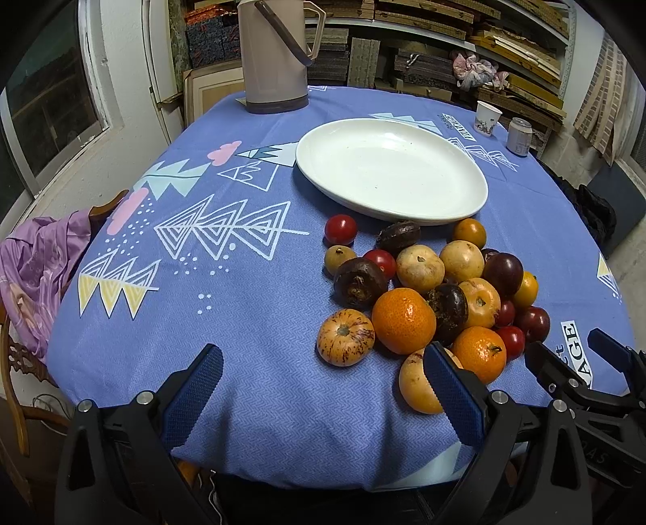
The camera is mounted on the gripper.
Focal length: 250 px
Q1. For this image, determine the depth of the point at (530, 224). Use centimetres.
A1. 28 cm.

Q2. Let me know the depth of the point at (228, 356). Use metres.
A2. 0.17 m.

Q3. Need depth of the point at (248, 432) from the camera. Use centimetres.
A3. 14 cm.

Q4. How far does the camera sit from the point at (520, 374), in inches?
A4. 6 in.

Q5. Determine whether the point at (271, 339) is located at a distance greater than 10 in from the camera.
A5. No.

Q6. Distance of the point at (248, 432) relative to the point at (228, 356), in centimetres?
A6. 6 cm.

